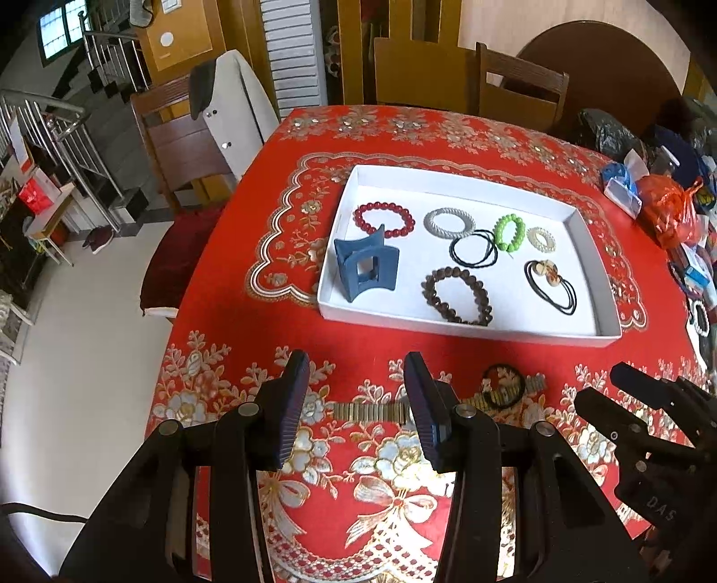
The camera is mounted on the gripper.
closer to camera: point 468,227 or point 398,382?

point 398,382

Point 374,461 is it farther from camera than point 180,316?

no

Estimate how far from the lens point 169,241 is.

76.7 centimetres

